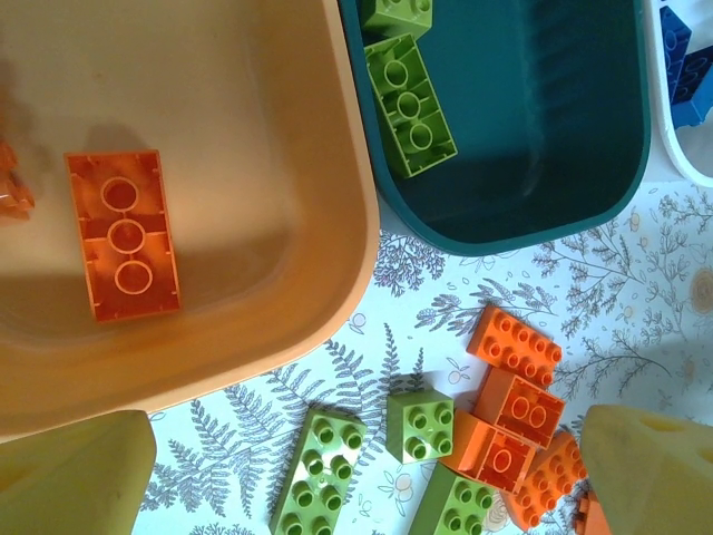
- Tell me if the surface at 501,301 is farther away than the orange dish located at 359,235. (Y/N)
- Y
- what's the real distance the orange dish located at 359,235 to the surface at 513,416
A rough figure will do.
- Measured in 3D, the distance from the orange dish located at 359,235 to the surface at 513,416 is 16 cm.
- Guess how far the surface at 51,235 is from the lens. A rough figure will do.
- The z-distance from the camera to the surface at 51,235 is 17 cm.
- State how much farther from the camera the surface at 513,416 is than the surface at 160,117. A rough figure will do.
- The offset in depth of the surface at 513,416 relative to the surface at 160,117 is 7 cm.
